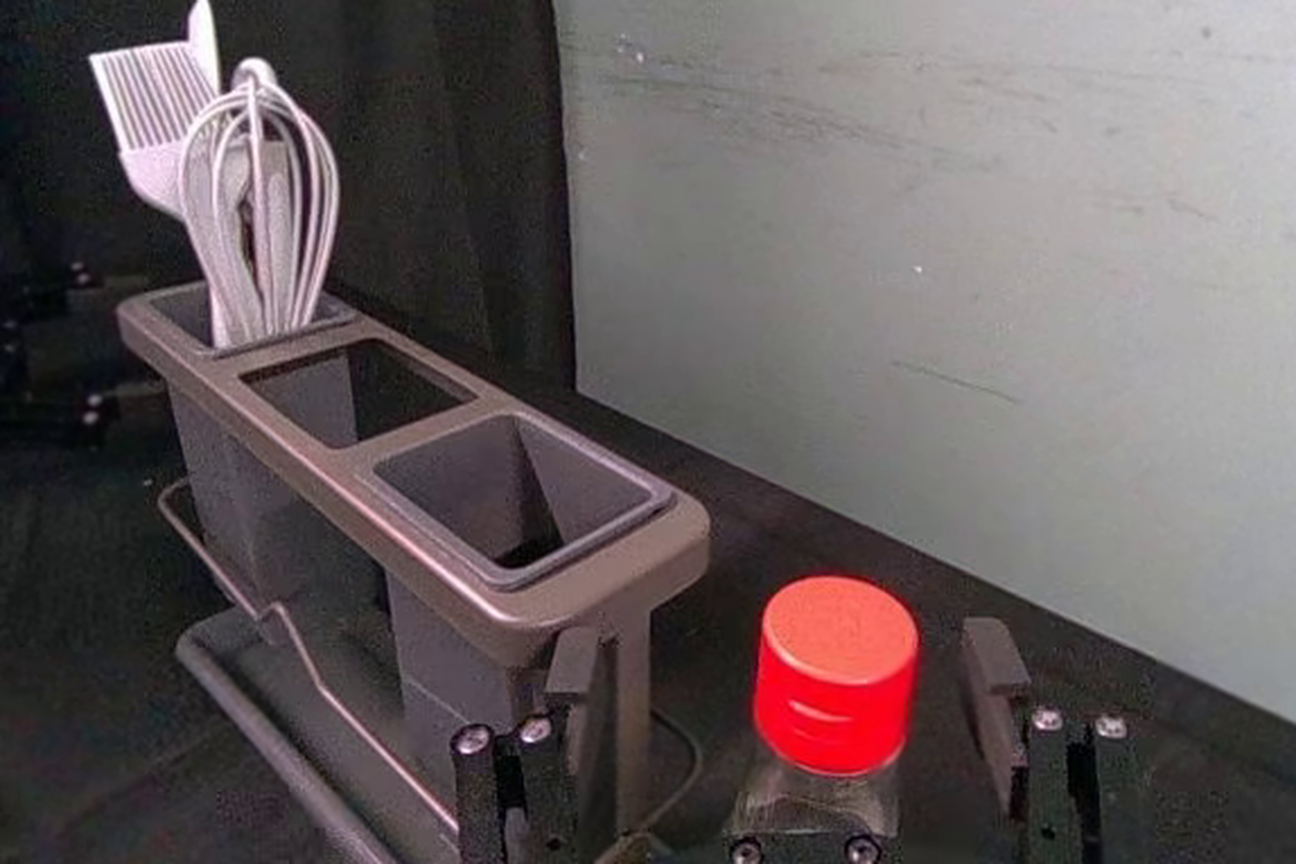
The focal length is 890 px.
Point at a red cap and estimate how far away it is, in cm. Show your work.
Pixel: (841, 644)
Endpoints: (825, 773), (846, 578)
Apparent size = √((846 − 825)² + (773 − 578)²) = 196 px
Actual size ≈ 3.5 cm
Distance from the camera = focal length × actual size ÷ apparent size = 890 × 3.5 ÷ 196 = 15.9 cm
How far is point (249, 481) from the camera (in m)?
0.301
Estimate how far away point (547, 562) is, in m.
0.188
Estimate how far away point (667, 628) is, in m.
0.416
